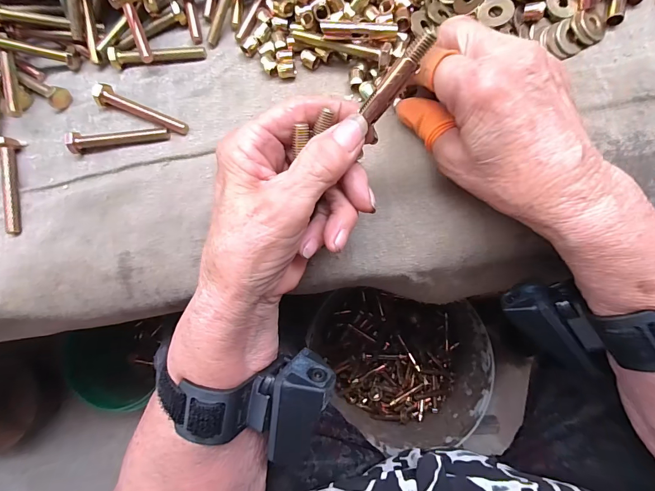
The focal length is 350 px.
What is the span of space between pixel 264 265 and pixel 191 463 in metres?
0.14

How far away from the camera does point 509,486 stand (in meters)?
0.23

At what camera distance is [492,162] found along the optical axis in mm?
164

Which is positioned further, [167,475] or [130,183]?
[130,183]

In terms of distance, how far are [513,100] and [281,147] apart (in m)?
0.11

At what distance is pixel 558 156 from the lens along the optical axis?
0.511 ft

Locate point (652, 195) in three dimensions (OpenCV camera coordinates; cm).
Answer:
(19.4, -3.0, 20.6)

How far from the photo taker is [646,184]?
0.20 m

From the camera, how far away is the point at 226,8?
0.772 ft

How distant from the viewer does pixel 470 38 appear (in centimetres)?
17.1

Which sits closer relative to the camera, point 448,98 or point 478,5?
point 448,98

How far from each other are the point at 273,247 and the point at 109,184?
0.485 ft

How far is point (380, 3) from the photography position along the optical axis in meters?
0.22

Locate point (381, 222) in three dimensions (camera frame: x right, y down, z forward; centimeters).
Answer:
(3.3, -1.4, 21.2)

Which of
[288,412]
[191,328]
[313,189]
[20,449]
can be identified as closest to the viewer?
[313,189]

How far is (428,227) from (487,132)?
6.7 cm

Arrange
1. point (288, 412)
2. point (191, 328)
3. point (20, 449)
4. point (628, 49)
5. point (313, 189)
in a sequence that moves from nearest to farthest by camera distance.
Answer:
1. point (313, 189)
2. point (191, 328)
3. point (288, 412)
4. point (628, 49)
5. point (20, 449)

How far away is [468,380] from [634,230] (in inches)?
16.65

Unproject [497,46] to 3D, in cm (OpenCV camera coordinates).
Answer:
(8.0, -9.4, 16.3)

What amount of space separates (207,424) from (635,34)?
348 millimetres

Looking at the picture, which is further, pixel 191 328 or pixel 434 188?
pixel 434 188

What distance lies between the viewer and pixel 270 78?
0.781 ft

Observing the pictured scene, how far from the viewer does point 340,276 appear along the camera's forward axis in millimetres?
222
